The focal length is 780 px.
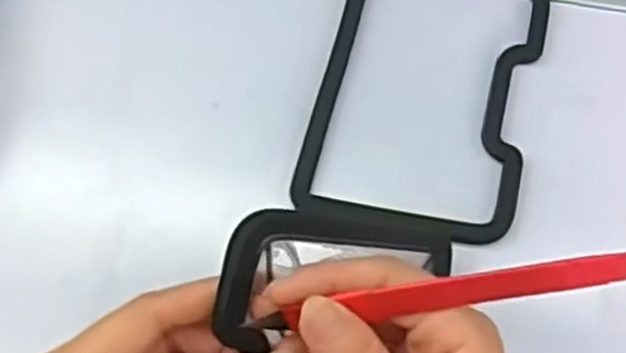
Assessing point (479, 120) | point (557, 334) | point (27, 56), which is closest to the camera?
point (557, 334)

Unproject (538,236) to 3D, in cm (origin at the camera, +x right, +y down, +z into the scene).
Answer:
(10.5, 2.8, 35.9)

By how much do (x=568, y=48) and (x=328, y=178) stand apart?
14.1cm

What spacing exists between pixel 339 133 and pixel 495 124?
0.08 meters

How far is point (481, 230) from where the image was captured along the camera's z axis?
36.0 cm

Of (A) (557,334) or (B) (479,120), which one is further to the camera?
(B) (479,120)

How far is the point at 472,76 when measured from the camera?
0.39 meters

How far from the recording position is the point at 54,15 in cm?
42.9

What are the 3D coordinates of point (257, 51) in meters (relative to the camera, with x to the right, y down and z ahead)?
(-0.027, -0.064, 0.404)

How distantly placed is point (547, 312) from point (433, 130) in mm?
100

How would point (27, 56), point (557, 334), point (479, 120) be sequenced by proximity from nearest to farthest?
point (557, 334) → point (479, 120) → point (27, 56)

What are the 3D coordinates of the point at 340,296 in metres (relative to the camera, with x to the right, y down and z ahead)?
(0.010, 0.041, 0.274)

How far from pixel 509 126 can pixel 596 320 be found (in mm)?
100

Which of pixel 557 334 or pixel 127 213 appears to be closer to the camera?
pixel 557 334

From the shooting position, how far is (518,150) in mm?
370

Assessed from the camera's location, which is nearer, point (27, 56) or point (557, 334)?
point (557, 334)

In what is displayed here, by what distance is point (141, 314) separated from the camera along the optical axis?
11.22 inches

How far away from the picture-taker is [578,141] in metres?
0.37

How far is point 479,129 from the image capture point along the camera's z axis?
0.38 m

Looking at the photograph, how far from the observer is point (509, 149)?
372 mm

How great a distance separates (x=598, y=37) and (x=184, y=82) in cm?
21.5

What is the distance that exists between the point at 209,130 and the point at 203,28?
58mm

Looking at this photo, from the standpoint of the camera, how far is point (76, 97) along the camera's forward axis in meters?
0.41
